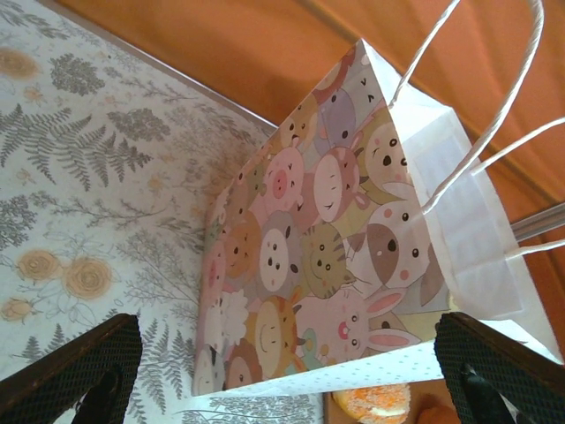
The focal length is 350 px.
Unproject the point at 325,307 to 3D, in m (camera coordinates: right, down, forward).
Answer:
(0.026, 0.060, 0.212)

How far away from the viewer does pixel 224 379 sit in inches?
11.27

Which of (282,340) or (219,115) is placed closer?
(282,340)

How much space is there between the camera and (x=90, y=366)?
0.072m

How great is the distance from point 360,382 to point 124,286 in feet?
0.758

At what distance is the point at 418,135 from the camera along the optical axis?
288 millimetres

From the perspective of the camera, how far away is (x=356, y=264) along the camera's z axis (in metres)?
0.201

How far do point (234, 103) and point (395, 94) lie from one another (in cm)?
40.1

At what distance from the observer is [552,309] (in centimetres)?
74.0

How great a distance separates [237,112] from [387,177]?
0.404 meters

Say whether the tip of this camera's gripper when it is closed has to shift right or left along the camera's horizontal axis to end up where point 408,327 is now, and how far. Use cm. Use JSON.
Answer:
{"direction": "right", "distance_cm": 5.8}

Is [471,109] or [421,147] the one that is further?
[471,109]

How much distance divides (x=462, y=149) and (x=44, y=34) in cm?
47.6

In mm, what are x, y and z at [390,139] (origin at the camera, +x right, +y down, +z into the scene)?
(64, -42, 203)

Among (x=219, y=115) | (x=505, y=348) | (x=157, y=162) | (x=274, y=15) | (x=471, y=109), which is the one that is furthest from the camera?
(x=471, y=109)

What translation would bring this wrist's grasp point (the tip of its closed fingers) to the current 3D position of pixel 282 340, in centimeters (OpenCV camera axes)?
(-0.2, 5.7, 14.3)

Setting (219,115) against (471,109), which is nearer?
(219,115)

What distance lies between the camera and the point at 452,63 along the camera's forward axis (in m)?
0.524

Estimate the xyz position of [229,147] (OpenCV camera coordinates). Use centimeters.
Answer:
(-7.9, -9.3, 50.3)

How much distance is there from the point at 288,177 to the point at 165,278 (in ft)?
0.579

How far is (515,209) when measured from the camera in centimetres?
81.1

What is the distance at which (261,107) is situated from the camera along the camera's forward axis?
0.596 metres

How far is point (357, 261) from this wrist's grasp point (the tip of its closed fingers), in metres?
0.113

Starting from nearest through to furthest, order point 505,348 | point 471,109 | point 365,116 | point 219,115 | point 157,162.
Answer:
1. point 505,348
2. point 365,116
3. point 157,162
4. point 219,115
5. point 471,109

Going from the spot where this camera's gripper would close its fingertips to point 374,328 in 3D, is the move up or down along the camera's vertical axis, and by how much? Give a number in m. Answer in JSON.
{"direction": "down", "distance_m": 0.028}

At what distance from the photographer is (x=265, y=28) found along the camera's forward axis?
1.601ft

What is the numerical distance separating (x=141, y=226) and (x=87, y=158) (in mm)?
93
